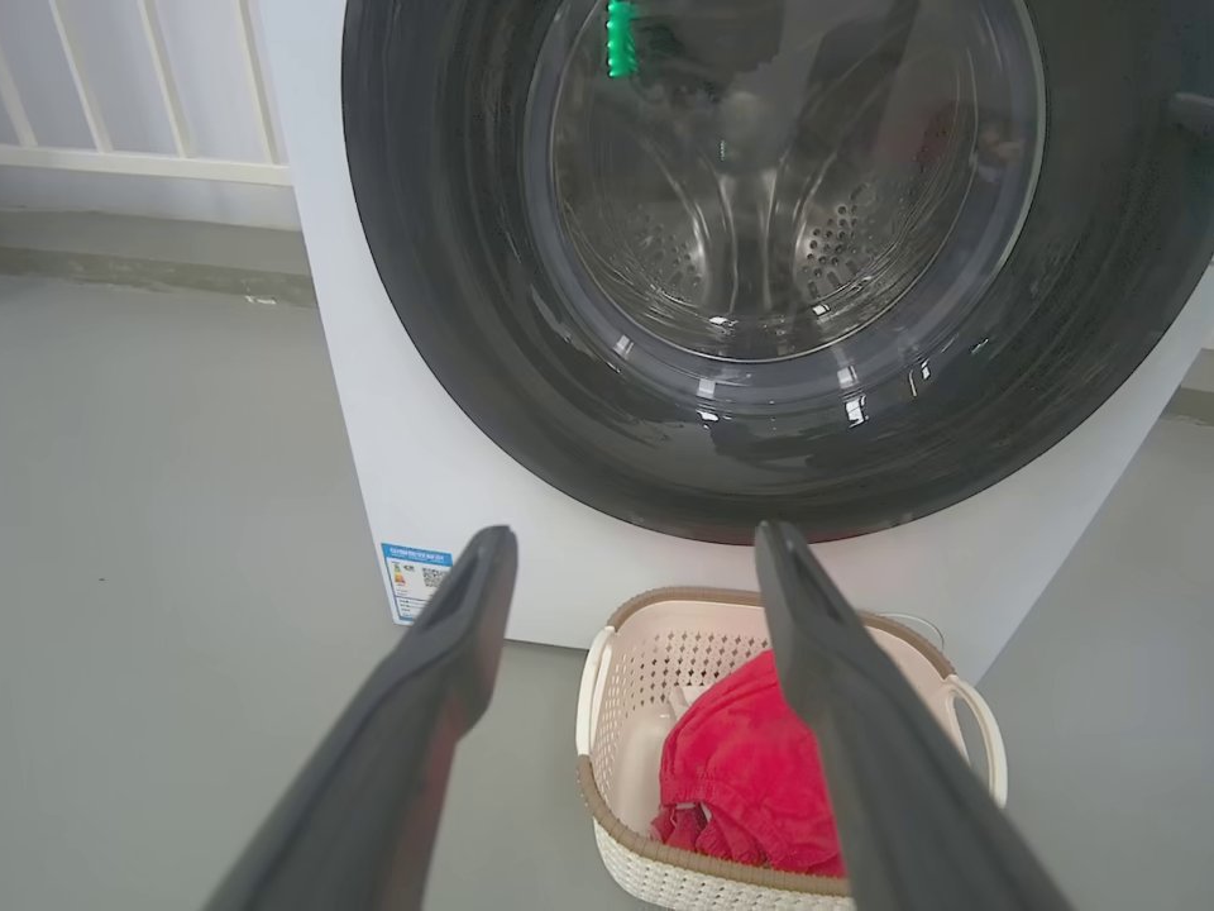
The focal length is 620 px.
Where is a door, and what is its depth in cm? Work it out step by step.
Location: (433, 253)
Edges: (378, 272), (1203, 272)
Apparent size = 1203 - 378 = 825 px
Real size ~ 49.5 cm
Depth = focal length * real size / apparent size = 620 * 49.5 / 825 = 37.2 cm
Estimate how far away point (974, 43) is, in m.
0.33
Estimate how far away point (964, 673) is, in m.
0.62
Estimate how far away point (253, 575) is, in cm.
74.9
